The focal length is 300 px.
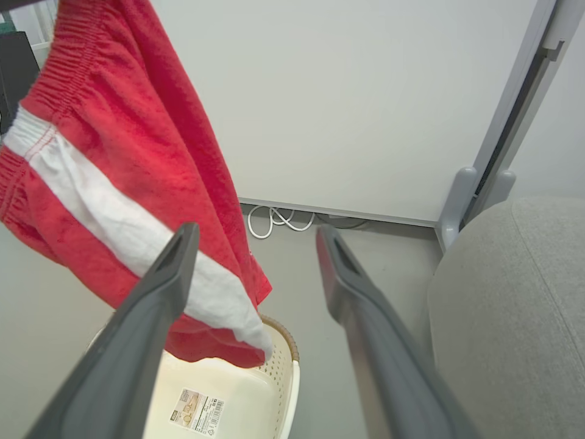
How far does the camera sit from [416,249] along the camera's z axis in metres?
0.842

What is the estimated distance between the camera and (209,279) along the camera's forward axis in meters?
0.154

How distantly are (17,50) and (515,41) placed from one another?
223.0 cm

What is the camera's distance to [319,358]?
1.926 feet

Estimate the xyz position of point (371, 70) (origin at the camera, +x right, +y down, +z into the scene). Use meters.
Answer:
(0.158, -0.302, 0.615)

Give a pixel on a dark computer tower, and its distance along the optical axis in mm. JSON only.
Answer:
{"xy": [17, 73], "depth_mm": 1459}

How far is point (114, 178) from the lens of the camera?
0.393 ft

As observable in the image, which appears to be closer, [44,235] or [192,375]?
[44,235]

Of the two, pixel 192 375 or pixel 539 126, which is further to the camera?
pixel 539 126

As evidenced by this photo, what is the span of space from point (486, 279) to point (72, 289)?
0.840 metres

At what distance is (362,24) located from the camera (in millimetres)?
568

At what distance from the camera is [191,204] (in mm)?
135

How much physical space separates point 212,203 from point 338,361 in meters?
0.528

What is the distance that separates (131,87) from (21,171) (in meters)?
0.058

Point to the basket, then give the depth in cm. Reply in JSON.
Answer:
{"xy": [238, 396], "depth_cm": 51.2}

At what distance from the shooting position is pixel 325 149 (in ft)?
2.413

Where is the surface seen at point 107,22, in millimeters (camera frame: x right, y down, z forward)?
(-72, -77, 105)

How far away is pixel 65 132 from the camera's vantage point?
0.360 ft

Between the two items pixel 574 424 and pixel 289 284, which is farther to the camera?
pixel 289 284
